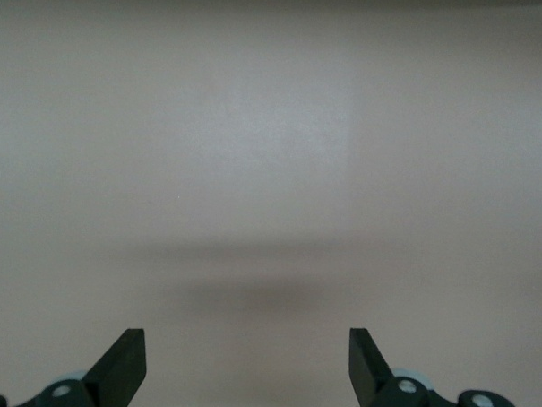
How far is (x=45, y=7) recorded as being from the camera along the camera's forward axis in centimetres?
53.8

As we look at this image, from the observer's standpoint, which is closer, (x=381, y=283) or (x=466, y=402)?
(x=466, y=402)

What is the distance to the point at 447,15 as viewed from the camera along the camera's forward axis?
558mm

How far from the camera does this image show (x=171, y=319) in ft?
1.87

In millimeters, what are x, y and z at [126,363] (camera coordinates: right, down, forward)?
(-55, 61, 131)

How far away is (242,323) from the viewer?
57.4 centimetres

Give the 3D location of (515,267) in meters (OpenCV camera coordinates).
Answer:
(0.414, 0.108, 0.583)

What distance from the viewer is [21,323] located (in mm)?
562

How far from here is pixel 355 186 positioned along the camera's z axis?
0.57 metres

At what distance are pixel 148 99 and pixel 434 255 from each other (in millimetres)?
533

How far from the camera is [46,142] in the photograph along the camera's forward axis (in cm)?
54.9

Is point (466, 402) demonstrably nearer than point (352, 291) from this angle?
Yes

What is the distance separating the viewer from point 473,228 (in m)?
0.58

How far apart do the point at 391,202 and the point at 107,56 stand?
0.51m

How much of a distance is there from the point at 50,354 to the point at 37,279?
0.13m

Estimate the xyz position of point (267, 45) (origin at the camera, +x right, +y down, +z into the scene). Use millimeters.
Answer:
(-6, -252, 552)

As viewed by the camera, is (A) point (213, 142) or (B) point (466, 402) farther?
(A) point (213, 142)

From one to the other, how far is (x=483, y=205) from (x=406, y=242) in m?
0.14

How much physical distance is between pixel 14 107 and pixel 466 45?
2.404 feet

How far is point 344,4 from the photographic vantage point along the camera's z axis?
552 millimetres
